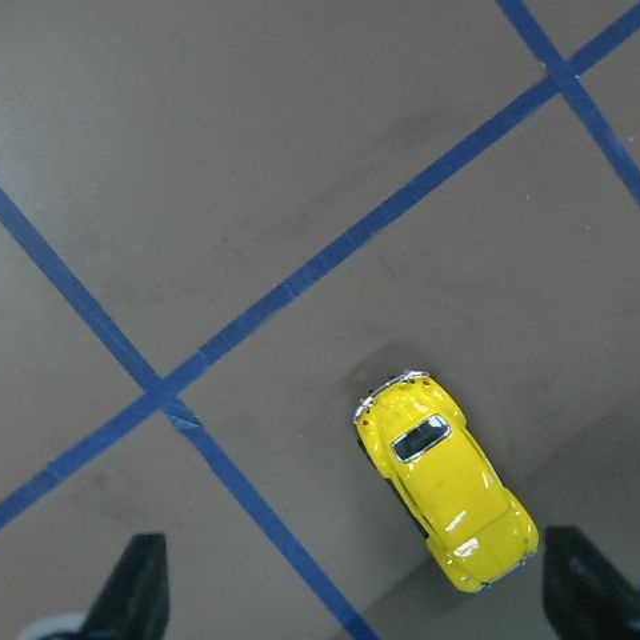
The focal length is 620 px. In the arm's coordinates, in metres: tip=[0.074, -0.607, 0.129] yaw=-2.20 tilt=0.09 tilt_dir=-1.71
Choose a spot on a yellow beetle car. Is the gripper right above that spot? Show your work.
Yellow beetle car: pixel (482, 534)
Where the gripper would land: (309, 427)
Gap right in the picture ~ 0.074 m
Gap up in the picture ~ -0.044 m
Picture right, in the arm's axes = (cos(yaw), sin(yaw)) = (cos(-2.20), sin(-2.20)) = (-0.589, -0.808)
Picture up, in the arm's axes = (-sin(yaw), cos(yaw)) = (0.808, -0.589)
Move = gap right * picture right + gap up * picture up = 0.074 * (-0.589, -0.808) + (-0.044) * (0.808, -0.589) = (-0.079, -0.034) m
Target = tip + move = (0.074, -0.607) + (-0.079, -0.034) = (-0.005, -0.641) m
Distance to move = sqrt((-0.079)**2 + (-0.034)**2) = 0.086 m
Lined up (within 0.02 m)? 0.086 >= 0.02, so no
